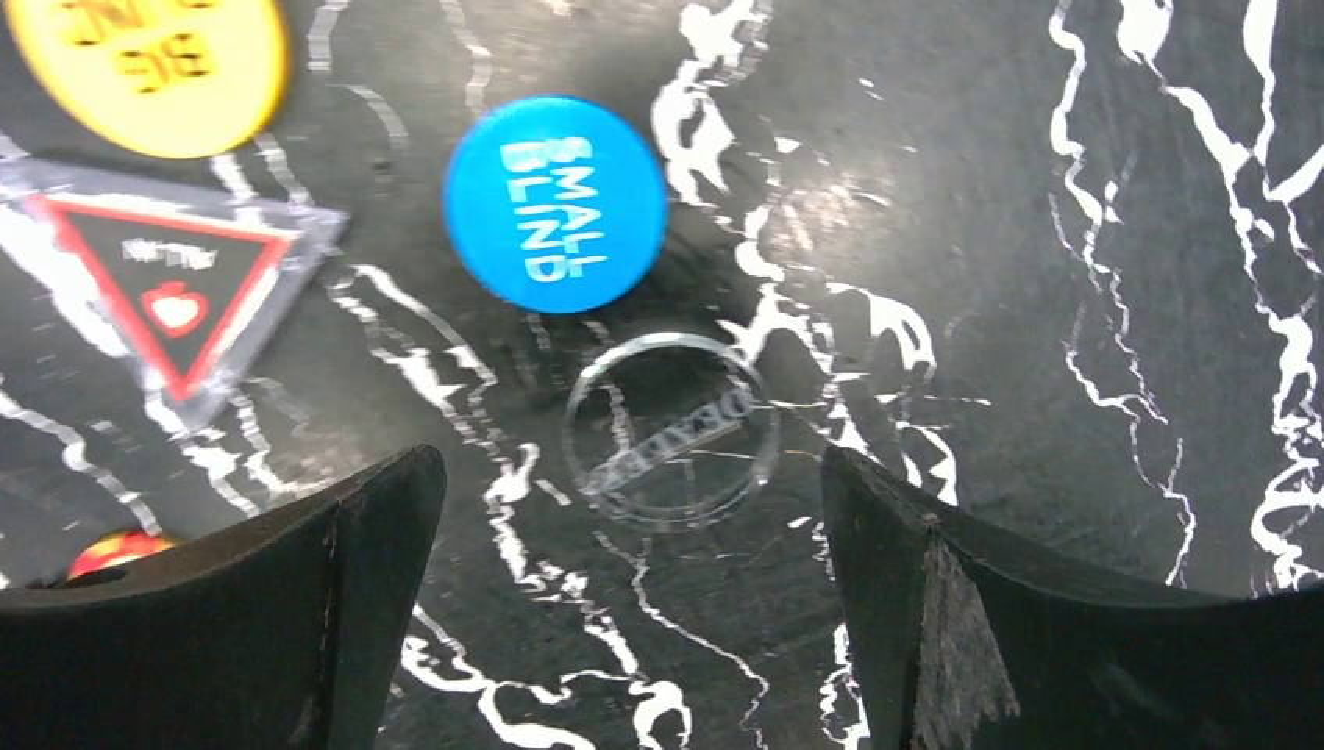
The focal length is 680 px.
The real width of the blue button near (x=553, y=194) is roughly 0.05 m.
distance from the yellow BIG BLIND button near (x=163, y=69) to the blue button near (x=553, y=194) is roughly 0.08 m
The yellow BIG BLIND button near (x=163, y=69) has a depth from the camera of 0.14 m.
